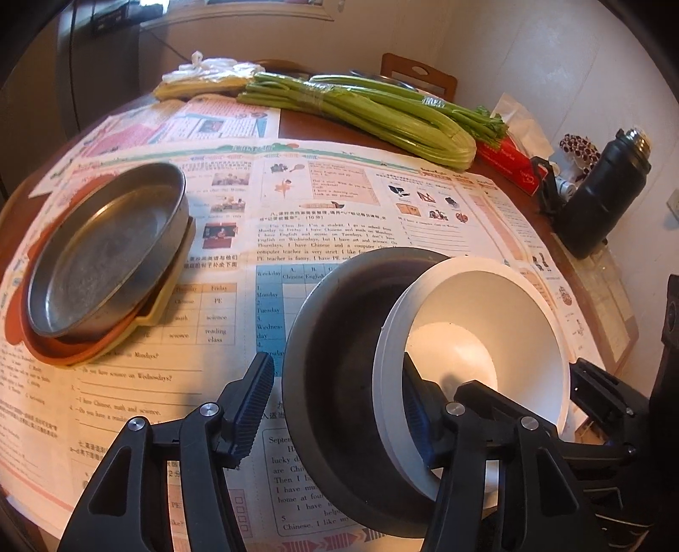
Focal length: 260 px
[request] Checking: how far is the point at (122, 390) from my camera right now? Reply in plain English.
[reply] Its depth is about 100 millimeters.
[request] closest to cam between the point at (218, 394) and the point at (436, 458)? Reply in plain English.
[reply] Should be the point at (436, 458).
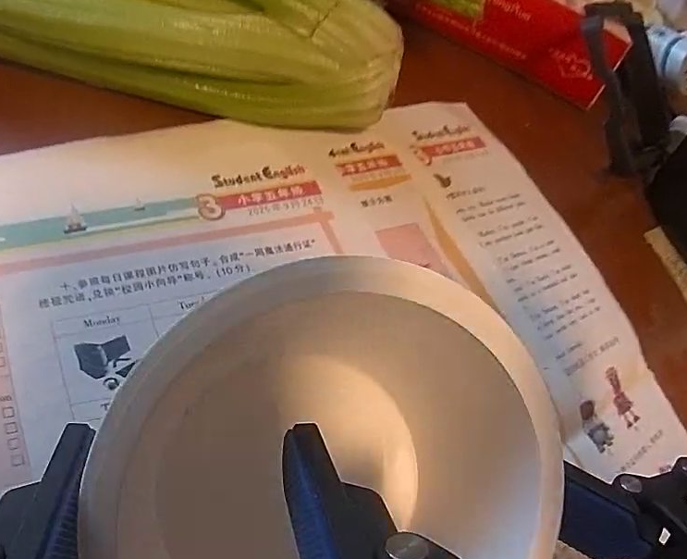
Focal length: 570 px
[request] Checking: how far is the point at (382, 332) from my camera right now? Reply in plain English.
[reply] Its depth is about 141 millimeters.
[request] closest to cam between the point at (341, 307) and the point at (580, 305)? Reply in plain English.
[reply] Should be the point at (341, 307).
